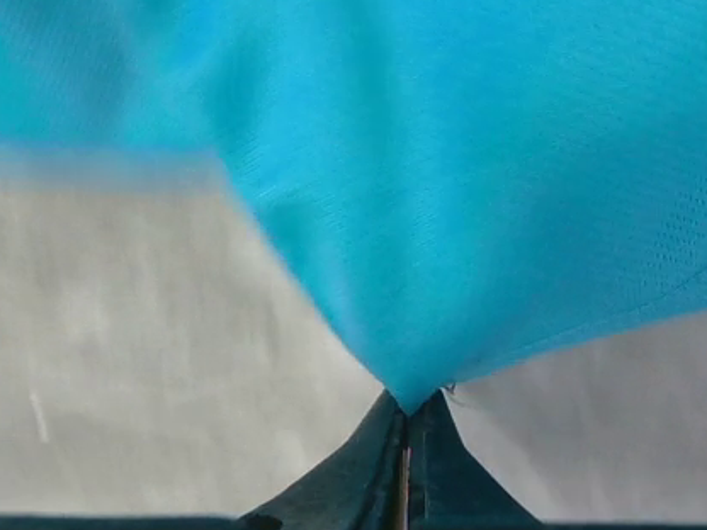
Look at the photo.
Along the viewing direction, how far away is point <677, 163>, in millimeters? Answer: Somewhere near 122 millimeters.
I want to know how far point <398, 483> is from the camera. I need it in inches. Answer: 3.7 inches or so.
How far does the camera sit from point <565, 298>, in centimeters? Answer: It's about 13.7 centimeters away.
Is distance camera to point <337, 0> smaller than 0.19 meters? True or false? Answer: true
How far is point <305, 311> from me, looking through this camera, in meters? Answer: Its depth is about 0.167 meters.
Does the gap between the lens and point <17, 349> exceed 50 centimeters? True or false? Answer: false
